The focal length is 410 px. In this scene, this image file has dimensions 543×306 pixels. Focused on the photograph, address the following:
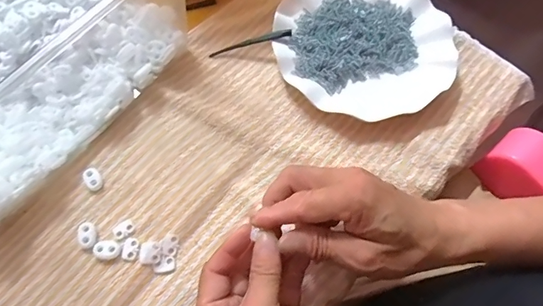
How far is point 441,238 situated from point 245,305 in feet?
0.467

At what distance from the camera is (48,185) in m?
0.376

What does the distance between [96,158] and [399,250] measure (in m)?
0.288

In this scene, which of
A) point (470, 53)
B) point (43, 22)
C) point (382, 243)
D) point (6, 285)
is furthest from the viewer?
point (470, 53)

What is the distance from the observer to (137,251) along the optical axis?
13.84 inches

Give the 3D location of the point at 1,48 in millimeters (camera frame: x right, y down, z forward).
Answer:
(-257, -100, 388)

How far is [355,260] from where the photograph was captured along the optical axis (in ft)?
0.908

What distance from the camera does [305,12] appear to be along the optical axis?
0.441 meters

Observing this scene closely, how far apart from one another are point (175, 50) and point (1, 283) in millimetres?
258

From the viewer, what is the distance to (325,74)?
0.411m

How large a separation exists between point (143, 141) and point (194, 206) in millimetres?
85

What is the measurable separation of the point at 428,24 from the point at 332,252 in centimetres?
28.7

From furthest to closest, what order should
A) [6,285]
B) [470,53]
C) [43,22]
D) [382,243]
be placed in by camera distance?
1. [470,53]
2. [43,22]
3. [6,285]
4. [382,243]

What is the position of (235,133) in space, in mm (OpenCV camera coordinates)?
(-35, -19, 397)

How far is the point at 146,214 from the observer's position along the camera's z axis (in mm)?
366

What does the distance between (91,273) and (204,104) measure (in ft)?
0.605

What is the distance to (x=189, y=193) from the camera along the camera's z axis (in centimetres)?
37.4

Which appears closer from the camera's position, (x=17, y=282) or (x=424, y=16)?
(x=17, y=282)

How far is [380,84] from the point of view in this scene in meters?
0.418

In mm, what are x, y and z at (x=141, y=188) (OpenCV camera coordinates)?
(-121, 33, 377)

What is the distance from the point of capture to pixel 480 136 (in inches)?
15.79

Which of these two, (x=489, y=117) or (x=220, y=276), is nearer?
(x=220, y=276)

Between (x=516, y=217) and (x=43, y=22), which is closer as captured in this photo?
(x=516, y=217)
